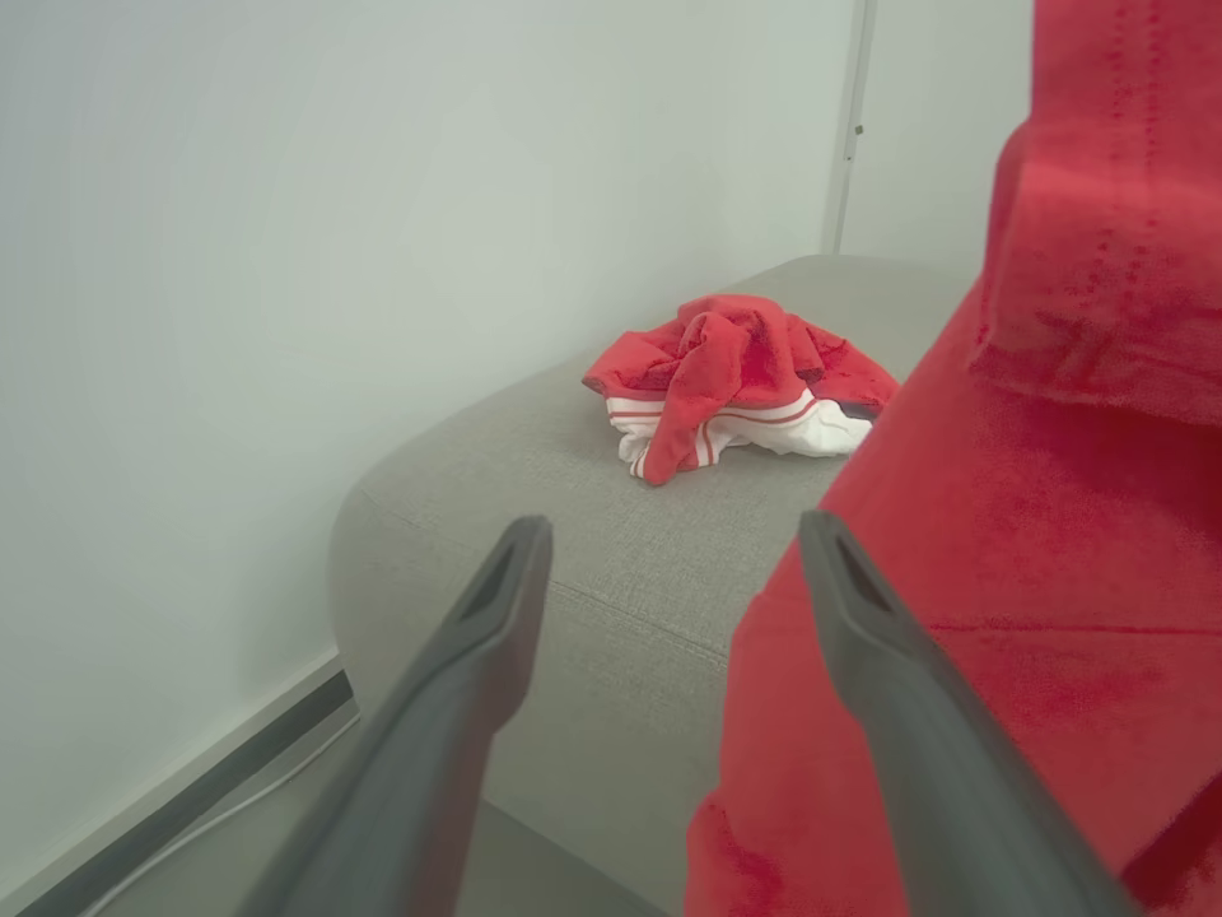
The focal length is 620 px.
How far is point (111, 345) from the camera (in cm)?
41.6
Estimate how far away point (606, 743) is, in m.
0.372
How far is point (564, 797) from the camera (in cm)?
42.0
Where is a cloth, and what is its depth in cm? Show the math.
Location: (722, 380)
Edges: (725, 294), (749, 442)
Size in the image = sqrt((749 - 725)^2 + (442 - 294)^2) = 150 px
True size ≈ 10.2 cm
Depth = focal length * true size / size in the image = 620 * 10.2 / 150 = 42.2 cm
